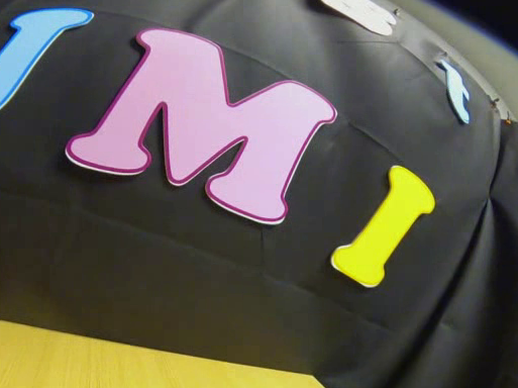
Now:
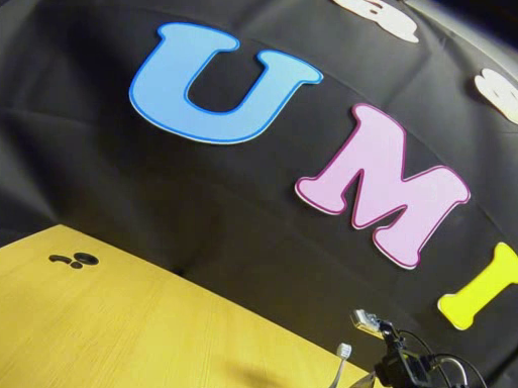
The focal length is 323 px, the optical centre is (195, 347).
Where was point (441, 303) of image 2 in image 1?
[336, 259]
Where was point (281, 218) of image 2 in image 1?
[64, 203]
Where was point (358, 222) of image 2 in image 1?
[178, 176]
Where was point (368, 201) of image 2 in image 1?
[183, 143]
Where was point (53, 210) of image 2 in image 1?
out of view
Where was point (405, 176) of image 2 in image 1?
[232, 100]
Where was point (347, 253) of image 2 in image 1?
[176, 222]
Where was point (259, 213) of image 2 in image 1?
[33, 205]
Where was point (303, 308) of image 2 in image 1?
[143, 314]
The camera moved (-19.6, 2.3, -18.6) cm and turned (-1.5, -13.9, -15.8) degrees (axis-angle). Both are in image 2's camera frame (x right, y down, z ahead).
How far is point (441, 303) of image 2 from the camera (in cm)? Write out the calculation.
Same point in image 1: (336, 259)
Lens distortion: too large to triangulate
Depth: about 65.5 cm
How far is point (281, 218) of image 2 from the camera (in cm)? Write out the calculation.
Same point in image 1: (64, 203)
Lens distortion: too large to triangulate
Depth: about 60.8 cm
